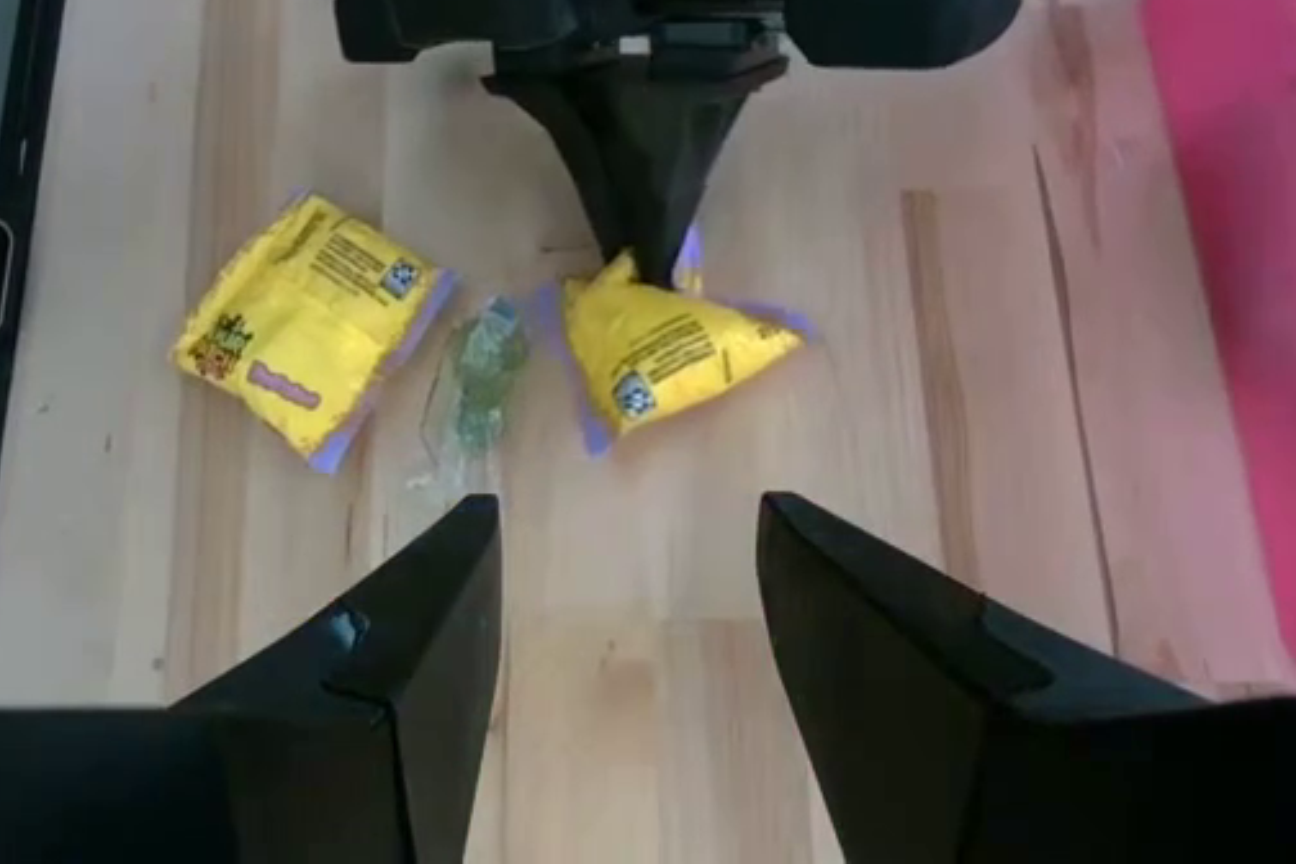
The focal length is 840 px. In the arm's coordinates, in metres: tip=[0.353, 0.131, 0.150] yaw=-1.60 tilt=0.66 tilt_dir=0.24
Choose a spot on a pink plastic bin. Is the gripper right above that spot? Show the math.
Pink plastic bin: pixel (1263, 6)
Going straight down, the gripper lands at: (707, 592)
Error right in the image ≈ 0.152 m
Error up in the image ≈ 0.145 m
Image right, in the arm's axes = (cos(yaw), sin(yaw)) = (cos(-1.60), sin(-1.60)) = (-0.029, -1.000)
Image up, in the arm's axes = (-sin(yaw), cos(yaw)) = (1.000, -0.029)
Move = error right × image right + error up × image up = 0.152 × (-0.029, -1.000) + 0.145 × (1.000, -0.029) = (0.141, -0.156) m
Target = tip + move = (0.353, 0.131) + (0.141, -0.156) = (0.494, -0.025) m
Length of the move = √(0.141² + (-0.156)²) = 0.210 m
Lined up (within 0.02 m)? 0.210 ≥ 0.02, so no
